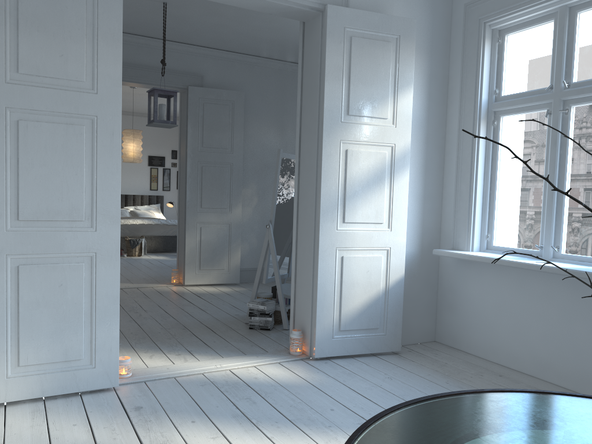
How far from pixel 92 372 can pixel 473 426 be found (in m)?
2.11

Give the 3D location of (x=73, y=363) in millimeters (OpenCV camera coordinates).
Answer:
(-1182, 700, 2720)

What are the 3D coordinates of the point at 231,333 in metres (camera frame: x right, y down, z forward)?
(-0.51, 0.81, 4.09)

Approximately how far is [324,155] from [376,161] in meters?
0.39

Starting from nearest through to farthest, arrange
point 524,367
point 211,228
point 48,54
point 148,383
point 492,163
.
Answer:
point 48,54
point 148,383
point 524,367
point 492,163
point 211,228

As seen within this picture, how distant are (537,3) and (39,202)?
315cm

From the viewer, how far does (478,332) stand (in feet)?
12.1

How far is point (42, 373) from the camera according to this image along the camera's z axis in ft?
8.68

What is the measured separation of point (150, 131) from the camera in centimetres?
1130

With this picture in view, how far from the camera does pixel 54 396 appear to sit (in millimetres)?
2729

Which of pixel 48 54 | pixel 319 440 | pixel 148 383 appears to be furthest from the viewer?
pixel 148 383

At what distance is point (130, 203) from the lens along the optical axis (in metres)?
11.0

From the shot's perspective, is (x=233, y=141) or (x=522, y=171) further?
(x=233, y=141)

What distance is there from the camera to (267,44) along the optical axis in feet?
19.0

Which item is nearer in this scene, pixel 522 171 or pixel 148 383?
pixel 148 383

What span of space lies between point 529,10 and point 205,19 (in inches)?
119

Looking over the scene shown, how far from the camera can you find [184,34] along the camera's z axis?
555 centimetres

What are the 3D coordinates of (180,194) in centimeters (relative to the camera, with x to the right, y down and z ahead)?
(-142, -45, 626)

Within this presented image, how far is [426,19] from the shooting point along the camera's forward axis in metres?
3.79

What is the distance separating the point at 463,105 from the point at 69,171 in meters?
2.68

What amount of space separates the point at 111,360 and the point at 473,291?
8.16ft

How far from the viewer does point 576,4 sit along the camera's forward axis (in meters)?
3.09

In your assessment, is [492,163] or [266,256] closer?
[492,163]
